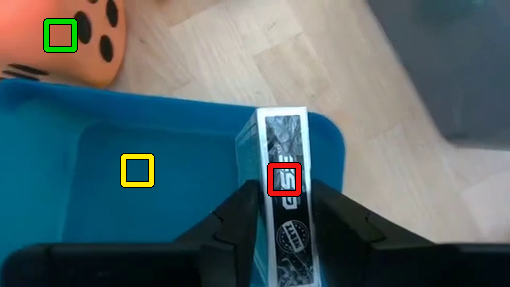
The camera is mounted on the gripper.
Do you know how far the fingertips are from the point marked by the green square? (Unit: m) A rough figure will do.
0.13 meters.
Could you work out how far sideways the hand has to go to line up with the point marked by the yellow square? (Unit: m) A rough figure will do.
Roughly 0.10 meters to the left.
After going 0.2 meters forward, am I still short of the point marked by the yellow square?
nope
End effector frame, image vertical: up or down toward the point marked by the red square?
Shift up.
